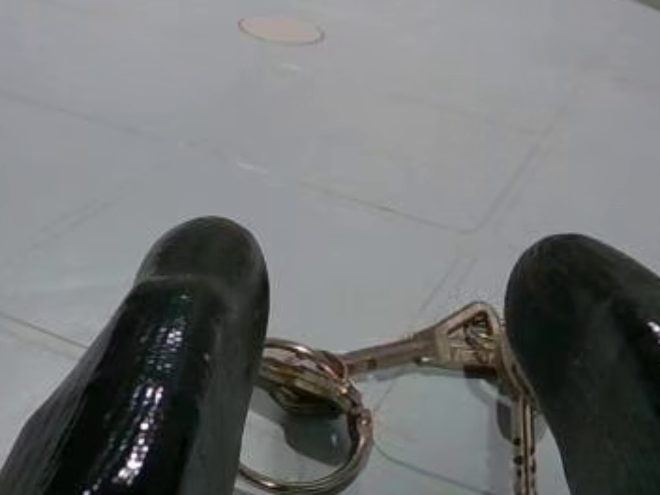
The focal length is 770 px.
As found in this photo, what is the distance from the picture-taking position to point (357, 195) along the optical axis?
0.291 meters

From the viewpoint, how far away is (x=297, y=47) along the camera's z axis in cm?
42.7

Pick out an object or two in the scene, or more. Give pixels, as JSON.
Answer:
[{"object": "key ring", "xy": [300, 396]}]

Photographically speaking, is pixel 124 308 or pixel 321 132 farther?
pixel 321 132

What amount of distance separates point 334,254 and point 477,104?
0.180m

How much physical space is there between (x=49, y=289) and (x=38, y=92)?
0.141 meters

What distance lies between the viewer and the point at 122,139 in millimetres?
300

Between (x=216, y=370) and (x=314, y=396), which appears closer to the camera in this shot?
(x=216, y=370)

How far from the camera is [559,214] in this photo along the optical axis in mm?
304

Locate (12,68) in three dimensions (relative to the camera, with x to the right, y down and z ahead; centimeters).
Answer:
(-14.4, -8.1, 34.2)

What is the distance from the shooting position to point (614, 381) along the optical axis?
74 mm

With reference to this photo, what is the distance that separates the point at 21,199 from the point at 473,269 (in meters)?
0.154

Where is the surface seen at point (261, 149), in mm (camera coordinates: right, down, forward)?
(-28, -41, 313)

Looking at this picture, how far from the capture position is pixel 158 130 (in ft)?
1.027

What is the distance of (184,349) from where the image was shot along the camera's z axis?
0.225 ft

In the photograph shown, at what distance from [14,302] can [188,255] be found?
138mm

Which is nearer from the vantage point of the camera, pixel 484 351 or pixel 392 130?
pixel 484 351

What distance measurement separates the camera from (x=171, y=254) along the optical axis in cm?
9.3
